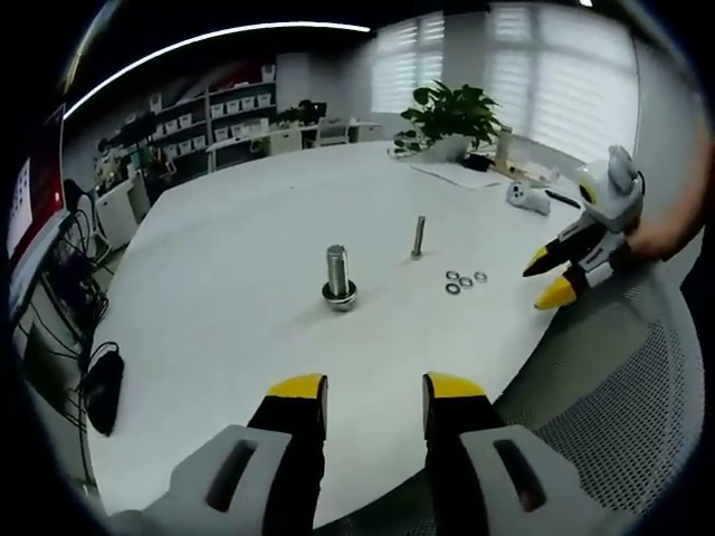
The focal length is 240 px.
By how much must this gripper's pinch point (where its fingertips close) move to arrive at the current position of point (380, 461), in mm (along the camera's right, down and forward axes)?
(9, 89, 7)

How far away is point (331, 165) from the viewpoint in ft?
2.411

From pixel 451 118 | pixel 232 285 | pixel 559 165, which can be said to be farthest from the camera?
pixel 559 165

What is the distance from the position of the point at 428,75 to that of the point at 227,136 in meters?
3.925

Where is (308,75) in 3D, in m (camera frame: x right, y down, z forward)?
(-1.285, -4.006, 3.480)

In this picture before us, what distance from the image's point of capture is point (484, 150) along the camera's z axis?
3.250 feet

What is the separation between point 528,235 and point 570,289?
267mm

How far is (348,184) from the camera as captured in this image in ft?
1.857

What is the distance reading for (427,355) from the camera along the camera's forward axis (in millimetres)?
207

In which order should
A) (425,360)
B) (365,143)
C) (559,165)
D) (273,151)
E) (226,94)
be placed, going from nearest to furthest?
(425,360)
(365,143)
(559,165)
(273,151)
(226,94)

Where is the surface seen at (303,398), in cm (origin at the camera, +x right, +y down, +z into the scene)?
(-2.6, 4.9, 7.9)

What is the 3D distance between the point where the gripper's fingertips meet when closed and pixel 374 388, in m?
0.075

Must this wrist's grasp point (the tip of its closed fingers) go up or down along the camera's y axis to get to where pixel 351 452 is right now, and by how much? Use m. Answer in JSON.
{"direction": "down", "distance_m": 0.085}

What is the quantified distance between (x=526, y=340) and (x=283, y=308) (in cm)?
27.5

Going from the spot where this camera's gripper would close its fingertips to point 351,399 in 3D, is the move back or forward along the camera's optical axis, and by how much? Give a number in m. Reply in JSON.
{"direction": "forward", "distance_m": 0.049}

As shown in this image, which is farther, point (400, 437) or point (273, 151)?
point (273, 151)

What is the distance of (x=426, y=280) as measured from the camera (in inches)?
11.38

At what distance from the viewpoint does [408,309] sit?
252mm

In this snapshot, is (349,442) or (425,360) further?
(425,360)

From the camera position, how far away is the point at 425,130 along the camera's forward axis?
80.7 cm

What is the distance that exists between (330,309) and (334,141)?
303.1 cm

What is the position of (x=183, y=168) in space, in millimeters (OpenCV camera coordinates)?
(-3608, -1974, 3137)

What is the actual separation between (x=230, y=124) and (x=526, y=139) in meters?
5.041

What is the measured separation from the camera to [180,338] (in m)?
0.199

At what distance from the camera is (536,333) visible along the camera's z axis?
219 millimetres

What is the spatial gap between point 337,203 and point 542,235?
17.65 inches

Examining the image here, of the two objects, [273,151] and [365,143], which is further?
[273,151]
